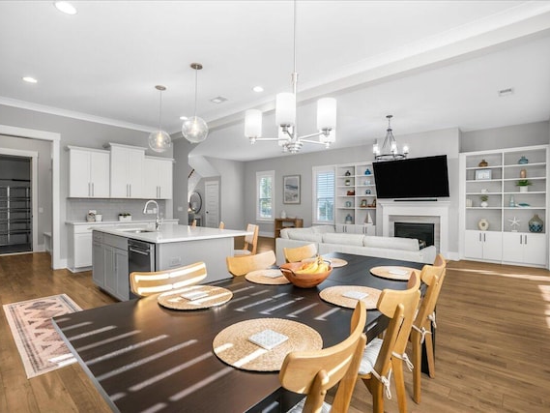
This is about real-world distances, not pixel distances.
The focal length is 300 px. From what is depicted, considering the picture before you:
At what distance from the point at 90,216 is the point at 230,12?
4.83 m

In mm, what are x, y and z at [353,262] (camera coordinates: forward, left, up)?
(2566, -664, -475)

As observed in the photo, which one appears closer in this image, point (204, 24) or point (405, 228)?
point (204, 24)

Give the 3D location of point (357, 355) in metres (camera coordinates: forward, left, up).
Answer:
(0.94, -0.26, -0.46)

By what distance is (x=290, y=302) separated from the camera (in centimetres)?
153

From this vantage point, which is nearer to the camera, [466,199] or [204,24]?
[204,24]

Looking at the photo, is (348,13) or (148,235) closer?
(348,13)

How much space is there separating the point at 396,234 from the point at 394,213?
1.80 feet

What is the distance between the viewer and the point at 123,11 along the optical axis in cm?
270

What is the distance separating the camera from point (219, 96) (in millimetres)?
4677

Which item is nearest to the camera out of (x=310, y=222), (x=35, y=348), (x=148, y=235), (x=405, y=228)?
(x=35, y=348)

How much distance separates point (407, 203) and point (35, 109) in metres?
7.67

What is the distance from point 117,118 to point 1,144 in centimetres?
343

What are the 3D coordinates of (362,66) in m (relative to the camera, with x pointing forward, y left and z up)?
(3.52, -1.02, 1.63)

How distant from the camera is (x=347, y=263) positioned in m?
2.52

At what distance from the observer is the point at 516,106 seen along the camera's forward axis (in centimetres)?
508

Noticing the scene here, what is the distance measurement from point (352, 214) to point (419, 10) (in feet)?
21.1

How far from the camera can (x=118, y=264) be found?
3.65 m

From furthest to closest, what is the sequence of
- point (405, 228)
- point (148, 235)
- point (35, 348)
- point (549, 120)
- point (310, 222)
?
1. point (310, 222)
2. point (405, 228)
3. point (549, 120)
4. point (148, 235)
5. point (35, 348)

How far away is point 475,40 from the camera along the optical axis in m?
2.77

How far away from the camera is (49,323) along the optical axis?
320 centimetres

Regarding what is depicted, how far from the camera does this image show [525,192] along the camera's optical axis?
5.95 meters

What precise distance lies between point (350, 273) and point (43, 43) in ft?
12.6
